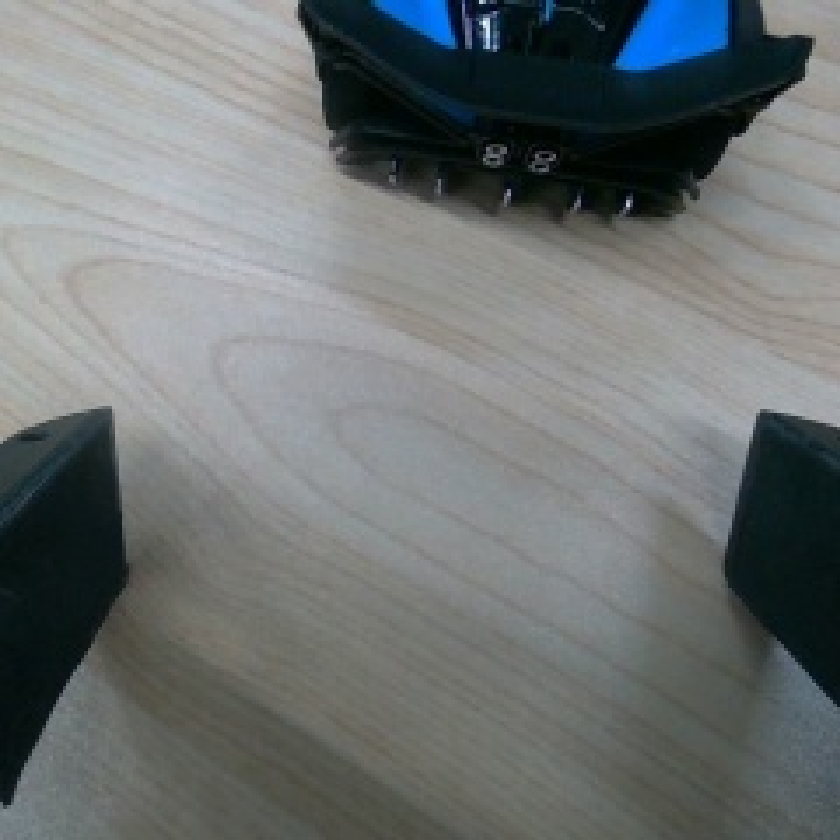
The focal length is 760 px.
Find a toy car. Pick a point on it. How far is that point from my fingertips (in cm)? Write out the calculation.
Where the fingertips would meet: pixel (408, 463), depth ≈ 11.2 cm
Toy car: pixel (589, 96), depth ≈ 10.4 cm
Ahead = object depth − fingertip depth = 10.4 − 11.2 = -0.8 cm
Right of the fingertips ≈ 2.4 cm
Down from the fingertips ≈ -5.1 cm
Straight-line distance = √(ahead² + right² + down²) = √((-0.8)² + 2.4² + (-5.1)²) = 5.7 cm
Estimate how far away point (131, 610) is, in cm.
9.9
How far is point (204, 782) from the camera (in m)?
0.090
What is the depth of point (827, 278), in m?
0.123
